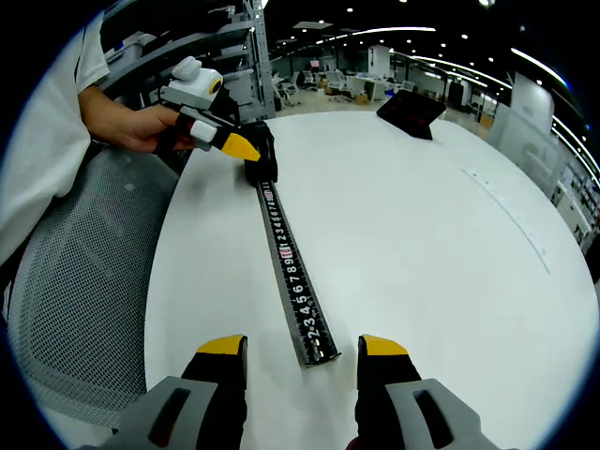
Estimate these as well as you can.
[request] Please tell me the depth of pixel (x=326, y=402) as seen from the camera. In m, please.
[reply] 0.106 metres.
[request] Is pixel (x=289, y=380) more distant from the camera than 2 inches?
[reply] yes
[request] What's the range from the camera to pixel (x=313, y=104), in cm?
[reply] I'd say 329.7 centimetres.
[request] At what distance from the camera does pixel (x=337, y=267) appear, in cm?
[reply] Pixel (x=337, y=267) sits about 18.0 centimetres away.
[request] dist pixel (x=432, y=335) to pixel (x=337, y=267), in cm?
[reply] approx 11.0 centimetres
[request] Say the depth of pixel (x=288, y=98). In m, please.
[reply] About 3.778 metres.
